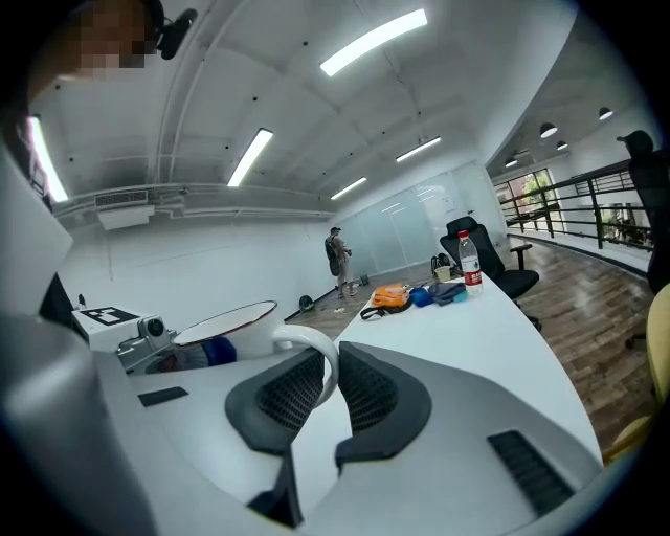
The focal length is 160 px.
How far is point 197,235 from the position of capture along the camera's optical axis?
2800mm

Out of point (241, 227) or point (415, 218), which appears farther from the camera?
point (415, 218)

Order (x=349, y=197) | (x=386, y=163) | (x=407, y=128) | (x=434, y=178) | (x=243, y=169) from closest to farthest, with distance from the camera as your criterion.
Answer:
1. (x=243, y=169)
2. (x=407, y=128)
3. (x=434, y=178)
4. (x=386, y=163)
5. (x=349, y=197)

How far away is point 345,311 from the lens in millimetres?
3309

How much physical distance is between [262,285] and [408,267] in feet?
14.28

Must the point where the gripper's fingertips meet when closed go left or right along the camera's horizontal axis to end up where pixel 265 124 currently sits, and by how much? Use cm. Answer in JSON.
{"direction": "left", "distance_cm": 121.7}

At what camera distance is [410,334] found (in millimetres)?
446

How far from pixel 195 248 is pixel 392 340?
387.8 centimetres

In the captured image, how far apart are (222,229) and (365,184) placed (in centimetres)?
468.1

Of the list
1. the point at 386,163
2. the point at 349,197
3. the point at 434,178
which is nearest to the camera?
the point at 434,178

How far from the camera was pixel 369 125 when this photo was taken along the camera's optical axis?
306.0cm

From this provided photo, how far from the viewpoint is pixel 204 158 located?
87.13 inches

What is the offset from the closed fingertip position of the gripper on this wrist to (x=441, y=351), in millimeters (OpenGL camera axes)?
(278, -160, -215)

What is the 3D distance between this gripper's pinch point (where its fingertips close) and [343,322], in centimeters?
285.8

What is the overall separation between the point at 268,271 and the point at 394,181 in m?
4.74

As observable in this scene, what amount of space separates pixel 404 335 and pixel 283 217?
4.92 metres

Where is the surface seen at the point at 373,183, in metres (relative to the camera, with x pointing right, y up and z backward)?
(1.411, 2.832, -5.027)

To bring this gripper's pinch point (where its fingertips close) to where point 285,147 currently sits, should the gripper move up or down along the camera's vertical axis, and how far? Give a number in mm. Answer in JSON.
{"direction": "up", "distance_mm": 2734}

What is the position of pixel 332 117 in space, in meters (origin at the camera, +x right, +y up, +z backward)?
(0.002, 3.098, -2.602)

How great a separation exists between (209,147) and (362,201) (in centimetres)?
470.5

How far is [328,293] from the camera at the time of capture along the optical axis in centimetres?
536.7

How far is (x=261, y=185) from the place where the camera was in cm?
398.1

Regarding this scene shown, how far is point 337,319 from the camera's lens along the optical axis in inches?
119.58

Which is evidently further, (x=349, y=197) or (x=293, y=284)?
(x=349, y=197)

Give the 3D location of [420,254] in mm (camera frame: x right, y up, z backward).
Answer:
(2756, 337, -4587)

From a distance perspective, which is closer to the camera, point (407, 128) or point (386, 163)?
point (407, 128)

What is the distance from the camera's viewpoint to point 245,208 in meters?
3.19
